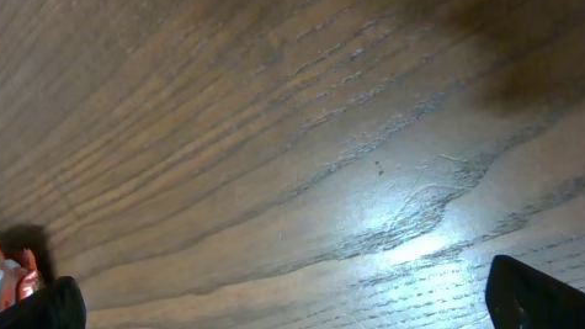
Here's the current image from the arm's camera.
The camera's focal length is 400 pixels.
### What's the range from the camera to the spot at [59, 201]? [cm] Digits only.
20.7

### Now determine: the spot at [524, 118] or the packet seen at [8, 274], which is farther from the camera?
packet seen at [8, 274]

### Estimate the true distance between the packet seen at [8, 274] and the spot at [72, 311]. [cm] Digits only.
18.8

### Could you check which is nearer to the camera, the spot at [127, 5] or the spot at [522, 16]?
spot at [522, 16]

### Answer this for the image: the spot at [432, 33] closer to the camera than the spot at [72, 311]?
no

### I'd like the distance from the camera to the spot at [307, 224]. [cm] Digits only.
16.5

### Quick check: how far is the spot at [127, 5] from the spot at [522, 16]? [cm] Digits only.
13.8

